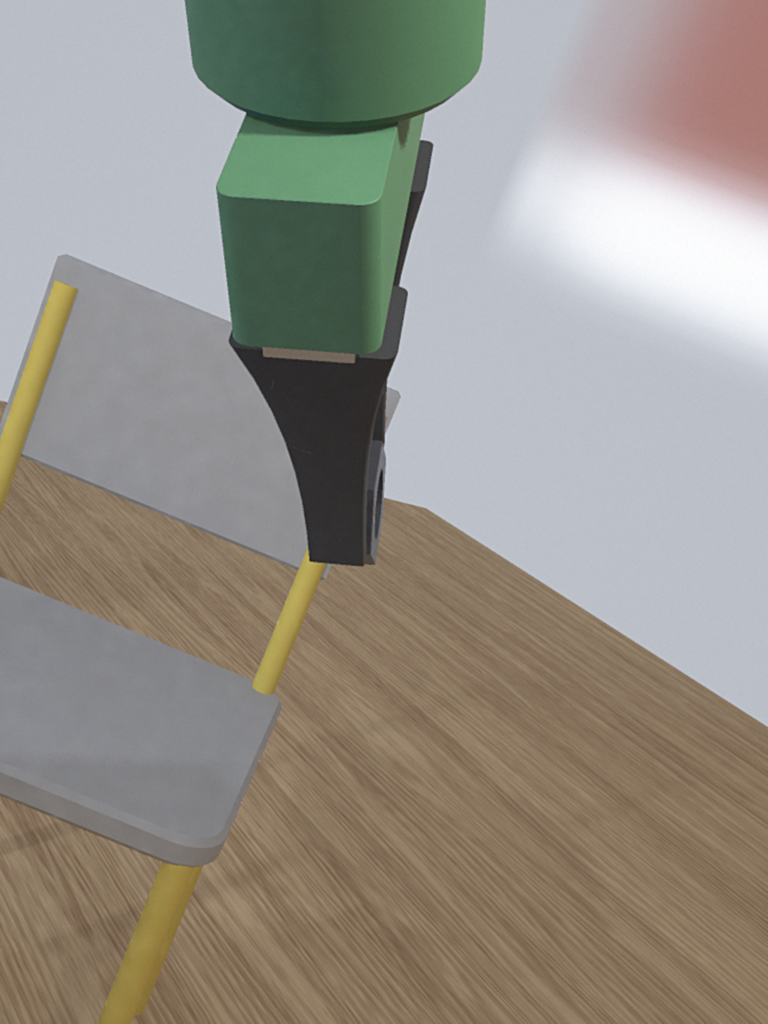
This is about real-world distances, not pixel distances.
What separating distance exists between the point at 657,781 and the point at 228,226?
3.131m

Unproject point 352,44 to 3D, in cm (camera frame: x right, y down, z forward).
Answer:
(-0.5, -8.1, 19.7)

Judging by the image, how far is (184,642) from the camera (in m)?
2.716

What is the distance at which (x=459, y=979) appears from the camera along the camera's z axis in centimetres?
179.8

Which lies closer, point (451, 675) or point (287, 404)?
point (287, 404)

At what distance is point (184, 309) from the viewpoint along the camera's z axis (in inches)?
50.63

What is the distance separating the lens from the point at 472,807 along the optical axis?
96.82 inches

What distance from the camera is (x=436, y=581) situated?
14.358ft

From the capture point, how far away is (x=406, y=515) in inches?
214.77

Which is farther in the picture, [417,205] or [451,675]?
[451,675]

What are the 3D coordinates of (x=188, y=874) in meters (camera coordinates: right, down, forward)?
(-0.170, 0.315, 0.984)

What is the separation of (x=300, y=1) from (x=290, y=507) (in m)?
1.133

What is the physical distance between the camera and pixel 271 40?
198mm

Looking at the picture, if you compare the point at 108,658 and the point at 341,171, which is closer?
the point at 341,171

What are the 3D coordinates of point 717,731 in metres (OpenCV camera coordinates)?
(1.147, 0.755, 3.895)

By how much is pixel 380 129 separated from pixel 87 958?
1.496 metres

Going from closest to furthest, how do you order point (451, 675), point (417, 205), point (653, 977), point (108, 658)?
point (417, 205) → point (108, 658) → point (653, 977) → point (451, 675)

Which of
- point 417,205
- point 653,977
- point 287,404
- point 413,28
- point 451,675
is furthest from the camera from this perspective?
point 451,675

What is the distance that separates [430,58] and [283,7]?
1.12 inches

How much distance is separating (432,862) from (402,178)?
6.709ft

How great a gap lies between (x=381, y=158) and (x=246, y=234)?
0.093ft

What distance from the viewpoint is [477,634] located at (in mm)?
3863

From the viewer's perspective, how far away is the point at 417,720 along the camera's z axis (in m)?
2.837
